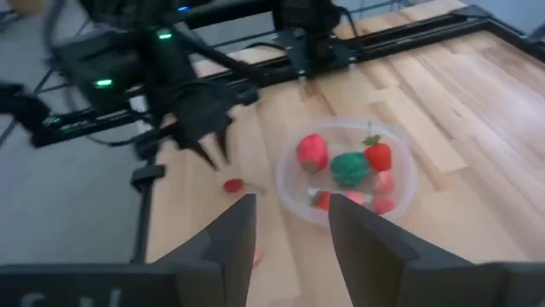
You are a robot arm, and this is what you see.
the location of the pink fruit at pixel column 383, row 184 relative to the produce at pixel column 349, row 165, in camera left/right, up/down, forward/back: 5.0 centimetres right, 2.6 centimetres down and 1.1 centimetres forward
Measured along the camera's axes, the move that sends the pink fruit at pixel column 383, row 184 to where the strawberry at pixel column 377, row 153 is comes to 0.6 centimetres left, 4.3 centimetres up and 0.6 centimetres forward.
